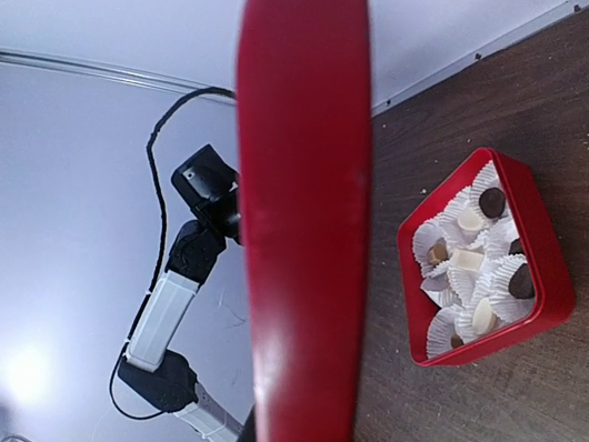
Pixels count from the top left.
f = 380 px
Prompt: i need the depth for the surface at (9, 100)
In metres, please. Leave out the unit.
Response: 0.713

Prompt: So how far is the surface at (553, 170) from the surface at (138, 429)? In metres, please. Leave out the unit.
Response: 0.996

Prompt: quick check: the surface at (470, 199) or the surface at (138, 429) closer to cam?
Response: surface at (470, 199)

